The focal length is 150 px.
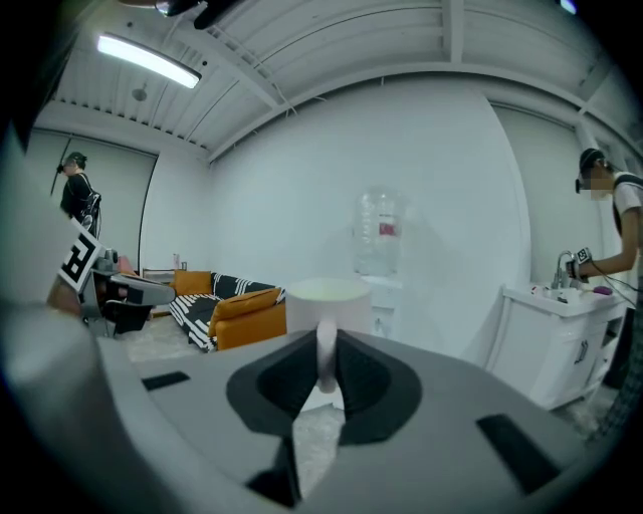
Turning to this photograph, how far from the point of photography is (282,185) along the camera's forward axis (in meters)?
1.464

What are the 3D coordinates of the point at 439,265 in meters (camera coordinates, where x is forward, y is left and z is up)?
(0.822, -0.720, -0.060)

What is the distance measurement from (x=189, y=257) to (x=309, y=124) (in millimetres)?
2687

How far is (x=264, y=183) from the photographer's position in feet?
5.270

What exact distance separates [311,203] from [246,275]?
1.142m

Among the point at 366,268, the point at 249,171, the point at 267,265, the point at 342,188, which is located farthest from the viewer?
the point at 249,171

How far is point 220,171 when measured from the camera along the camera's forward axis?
229.2 centimetres

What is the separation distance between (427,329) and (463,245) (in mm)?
589

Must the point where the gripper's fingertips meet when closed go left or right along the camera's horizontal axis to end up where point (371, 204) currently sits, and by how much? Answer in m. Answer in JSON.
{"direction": "right", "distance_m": 0.243}

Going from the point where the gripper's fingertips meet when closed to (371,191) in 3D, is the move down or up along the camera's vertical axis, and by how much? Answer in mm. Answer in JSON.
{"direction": "up", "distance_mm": 392}

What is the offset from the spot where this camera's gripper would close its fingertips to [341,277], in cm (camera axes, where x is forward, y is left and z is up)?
(102.6, -12.9, -11.1)

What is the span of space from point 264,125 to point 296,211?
167.0 cm

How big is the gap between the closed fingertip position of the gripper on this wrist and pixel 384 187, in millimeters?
792

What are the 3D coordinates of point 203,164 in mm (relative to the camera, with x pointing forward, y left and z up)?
(2315, 2468, 1870)

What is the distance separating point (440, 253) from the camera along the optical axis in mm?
820

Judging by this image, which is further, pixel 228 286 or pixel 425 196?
pixel 228 286

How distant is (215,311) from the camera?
0.782 m

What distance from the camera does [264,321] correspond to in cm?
103.3

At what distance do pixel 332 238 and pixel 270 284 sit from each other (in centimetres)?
80.3

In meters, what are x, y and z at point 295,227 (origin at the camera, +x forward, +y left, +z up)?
(1.349, 0.263, 0.260)

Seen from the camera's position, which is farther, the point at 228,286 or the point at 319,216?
the point at 228,286

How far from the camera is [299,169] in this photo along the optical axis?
1.369m

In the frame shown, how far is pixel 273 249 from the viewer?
1.472 metres

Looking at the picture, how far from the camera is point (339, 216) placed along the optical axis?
115.6 centimetres

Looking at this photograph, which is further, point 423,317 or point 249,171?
point 249,171

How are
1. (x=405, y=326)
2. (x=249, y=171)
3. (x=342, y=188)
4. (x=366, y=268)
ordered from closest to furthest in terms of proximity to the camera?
1. (x=366, y=268)
2. (x=405, y=326)
3. (x=342, y=188)
4. (x=249, y=171)

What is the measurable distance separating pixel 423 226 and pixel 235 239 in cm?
204.8
